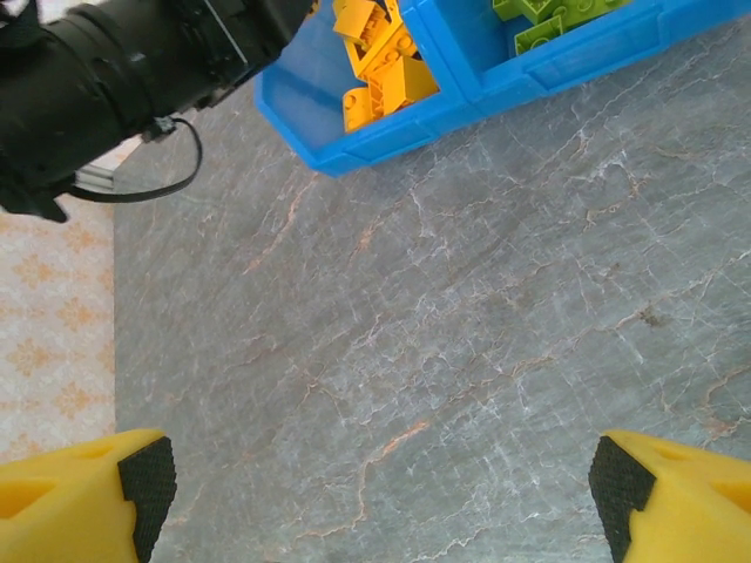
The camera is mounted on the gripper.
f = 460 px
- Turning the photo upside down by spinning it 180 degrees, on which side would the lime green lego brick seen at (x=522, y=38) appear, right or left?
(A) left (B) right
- A
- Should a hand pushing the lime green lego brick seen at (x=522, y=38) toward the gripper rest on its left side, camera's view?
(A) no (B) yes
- A
